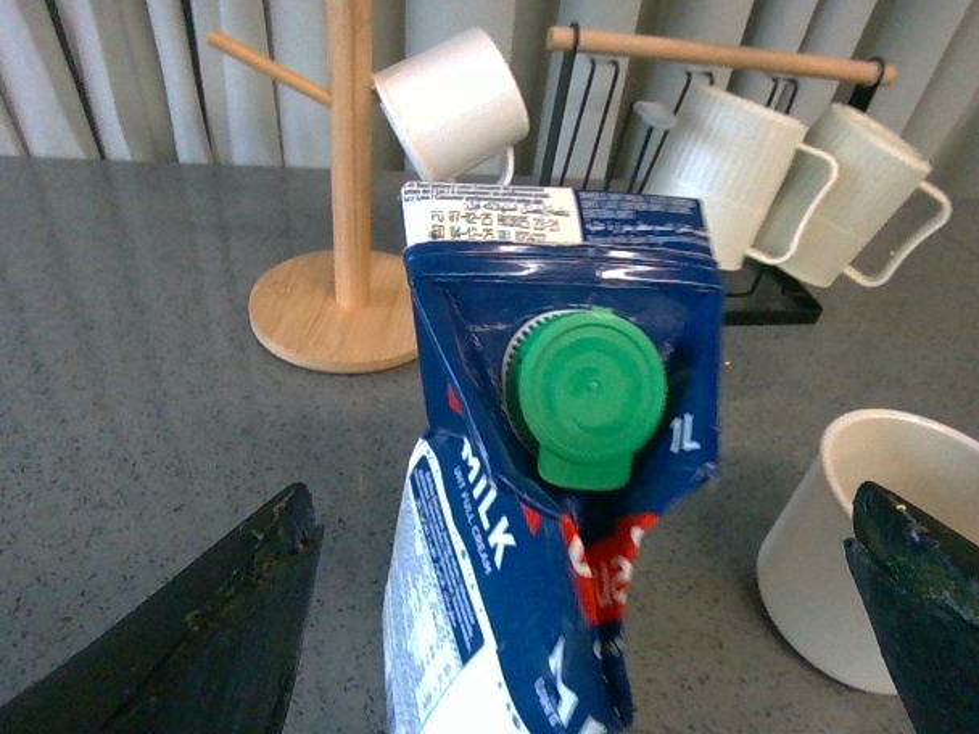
Suppose a light puff of air blows the green cap at pixel (588, 391) slightly toward the camera's left. Do the green cap at pixel (588, 391) and the wooden mug tree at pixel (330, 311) end up further apart or closer together? Closer together.
In a Ken Burns effect going from the green cap at pixel (588, 391) to the wooden mug tree, does the view drift left or right? Left.
If the camera may only move in a straight line, which of the wooden mug tree or the green cap at pixel (588, 391) is the longer trip to bump? The wooden mug tree.
